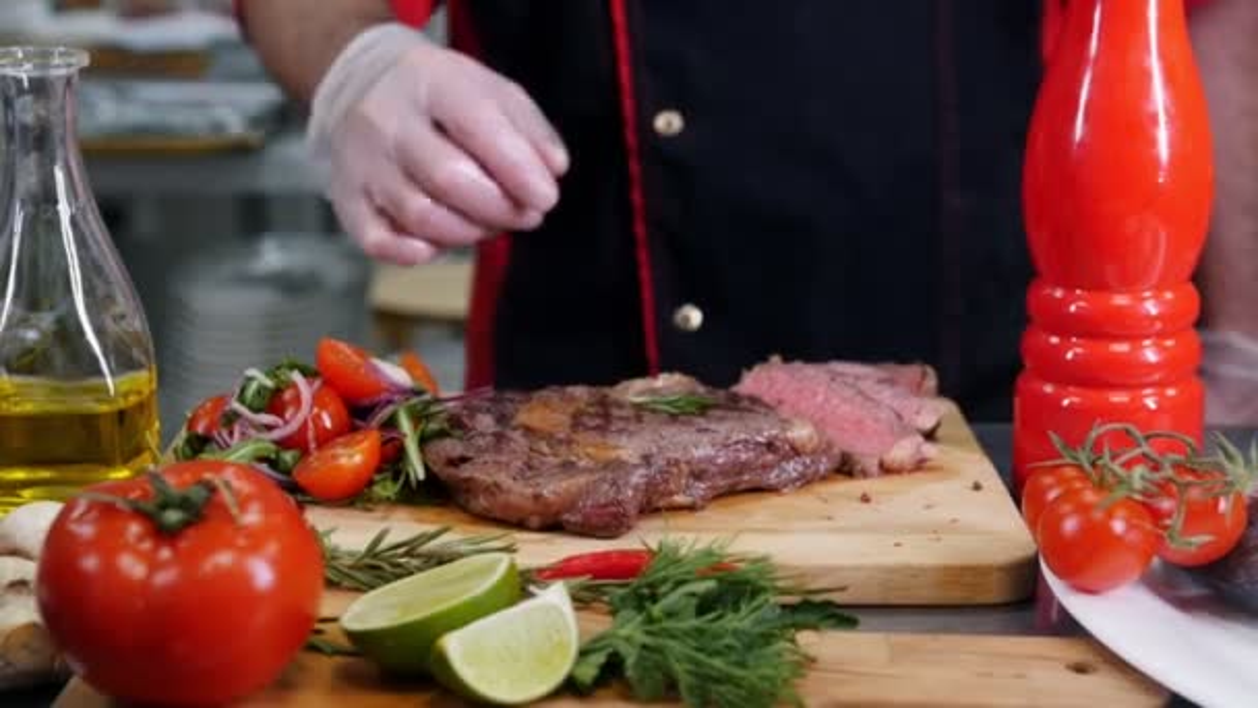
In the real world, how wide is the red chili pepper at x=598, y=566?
0.010 meters.
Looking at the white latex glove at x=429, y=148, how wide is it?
0.096 meters.
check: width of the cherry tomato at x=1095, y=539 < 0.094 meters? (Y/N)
Y.
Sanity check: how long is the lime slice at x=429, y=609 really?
0.059 meters.
